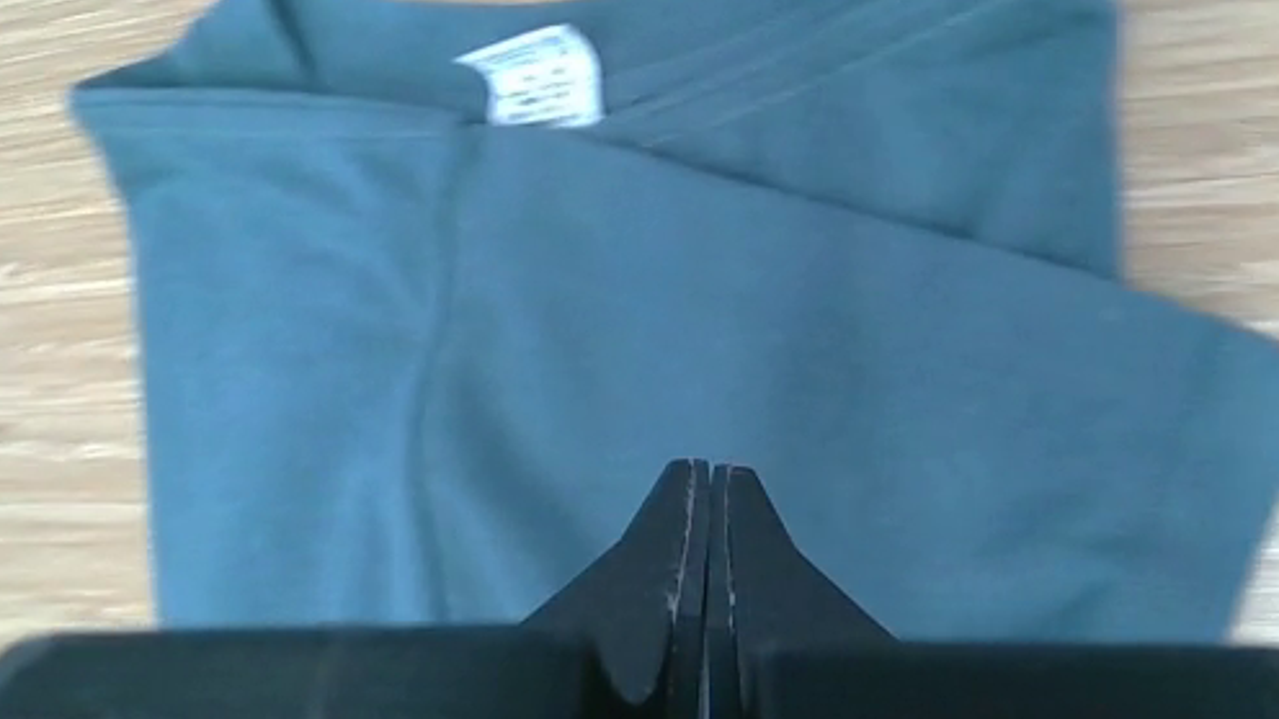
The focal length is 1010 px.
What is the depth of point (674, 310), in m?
0.223
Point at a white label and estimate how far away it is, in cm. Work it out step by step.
Pixel: (545, 78)
Edge pixels: (521, 38), (548, 124)
Span in pixels = √((548 - 521)² + (124 - 38)²) = 90 px
Real span ≈ 2.1 cm
Distance = focal length × real span / span in pixels = 1010 × 2.1 / 90 = 23.6 cm
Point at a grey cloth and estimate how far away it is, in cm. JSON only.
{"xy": [818, 264], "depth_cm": 21.2}
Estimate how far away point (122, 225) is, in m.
0.271
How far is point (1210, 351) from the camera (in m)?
0.192
